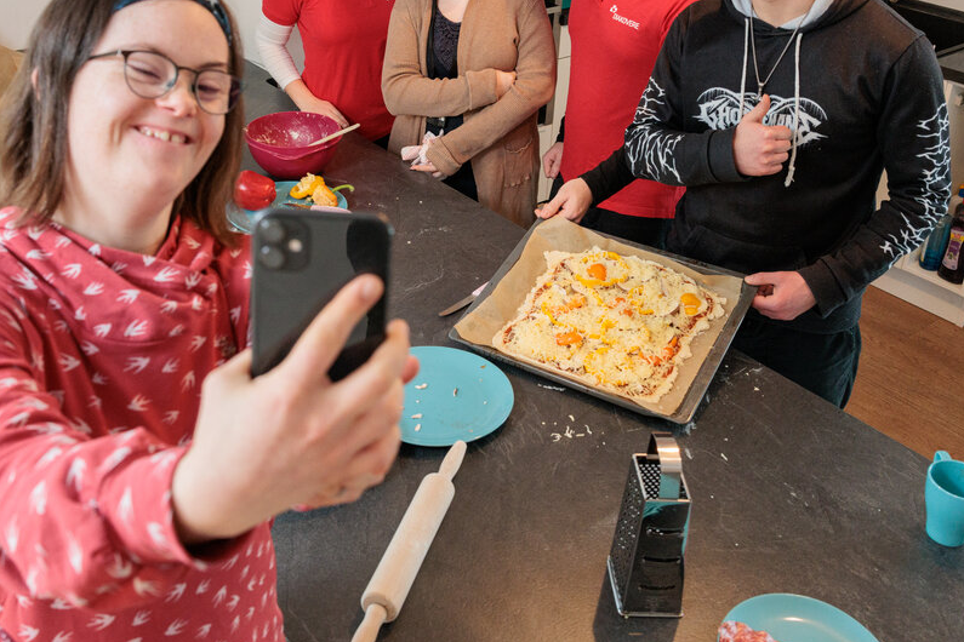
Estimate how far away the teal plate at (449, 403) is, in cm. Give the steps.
Edge pixels: (403, 399), (514, 399)
Real span ≈ 16.9 cm
Span in pixels = 514 − 403 = 111 px
Focal length ≈ 940 px
Depth = focal length × real span / span in pixels = 940 × 16.9 / 111 = 143.1 cm
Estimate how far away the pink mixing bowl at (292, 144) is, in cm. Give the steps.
Edge pixels: (245, 140), (340, 140)
Real span ≈ 22.5 cm
Span in pixels = 340 − 245 = 95 px
Depth = focal length × real span / span in pixels = 940 × 22.5 / 95 = 222.6 cm
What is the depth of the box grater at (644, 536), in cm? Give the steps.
Edge pixels: (658, 433), (642, 617)
Real span ≈ 21.6 cm
Span in pixels = √((658 − 642)² + (617 − 433)²) = 185 px
Depth = focal length × real span / span in pixels = 940 × 21.6 / 185 = 109.8 cm
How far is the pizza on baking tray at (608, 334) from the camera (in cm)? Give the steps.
Edge pixels: (494, 346), (723, 298)
Real span ≈ 39.8 cm
Span in pixels = √((723 − 494)² + (346 − 298)²) = 234 px
Depth = focal length × real span / span in pixels = 940 × 39.8 / 234 = 159.9 cm
